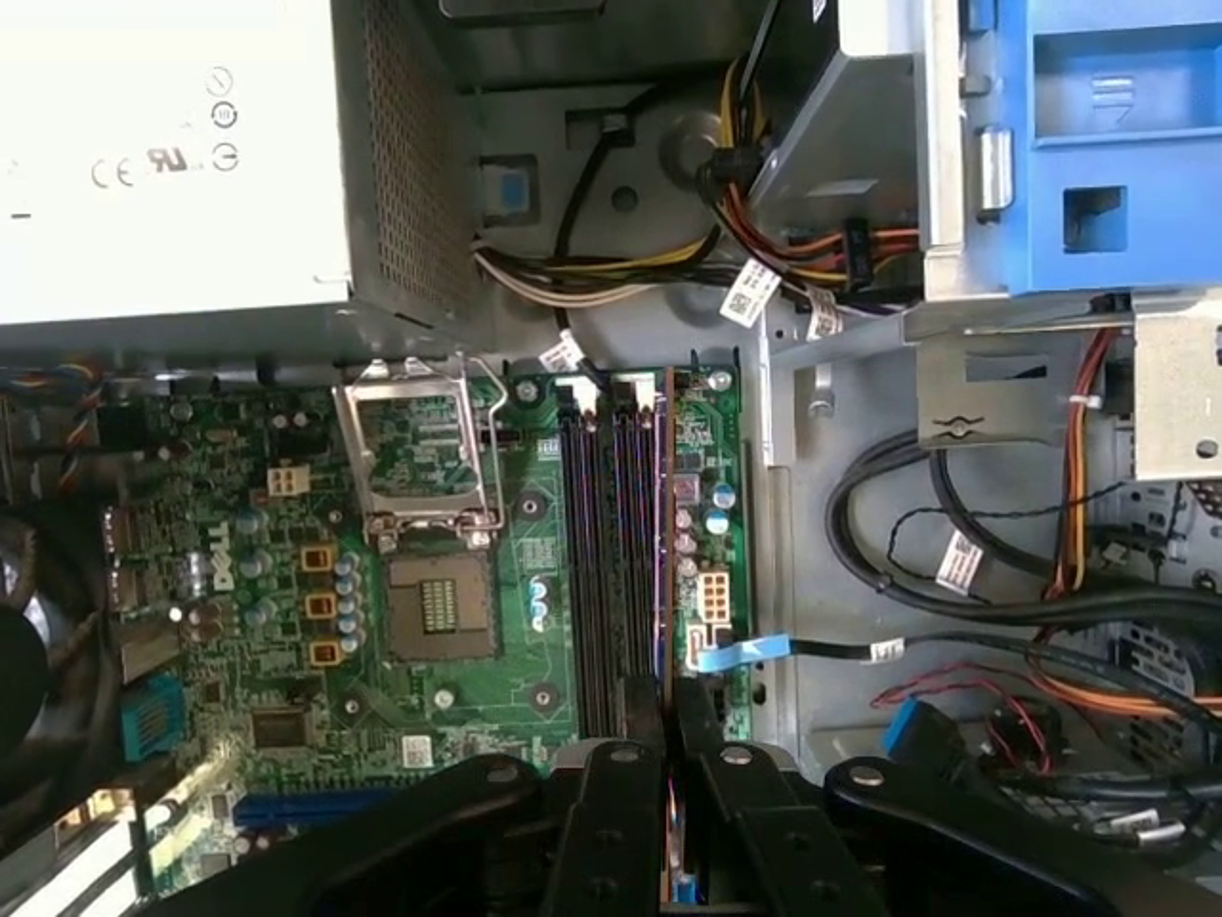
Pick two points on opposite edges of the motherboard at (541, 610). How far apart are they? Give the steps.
Real span ≈ 22.3 cm
Endpoints: (182, 642), (748, 592)
Span in pixels = √((748 - 182)² + (642 - 592)²) = 568 px
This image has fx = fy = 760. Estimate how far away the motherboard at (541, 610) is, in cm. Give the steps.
Depth = focal length × real span / span in pixels = 760 × 22.3 / 568 = 29.8 cm
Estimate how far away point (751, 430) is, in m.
0.293
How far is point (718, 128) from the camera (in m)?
0.286
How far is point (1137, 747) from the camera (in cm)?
29.2
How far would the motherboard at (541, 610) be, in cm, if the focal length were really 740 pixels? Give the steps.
Depth = focal length × real span / span in pixels = 740 × 22.3 / 568 = 29.1 cm
